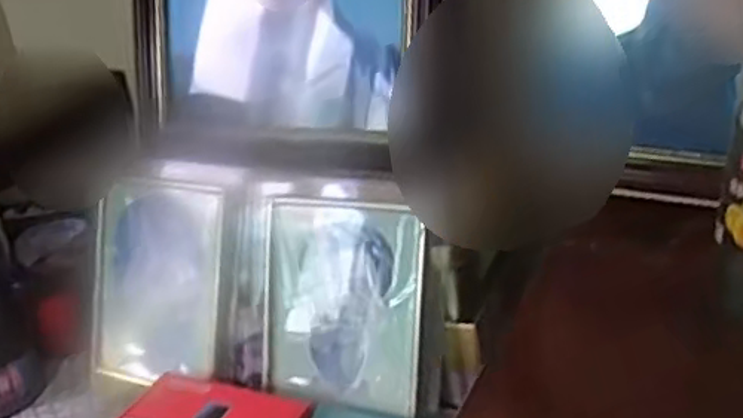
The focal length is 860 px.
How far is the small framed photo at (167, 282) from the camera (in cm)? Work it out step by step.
Opposite edges: (158, 181), (148, 385)
Actual size ~ 18.0 cm
Size in pixels = sqrt((158 - 148)**2 + (385 - 181)**2) = 204 px
Depth = focal length * actual size / size in pixels = 860 * 18.0 / 204 = 75.9 cm
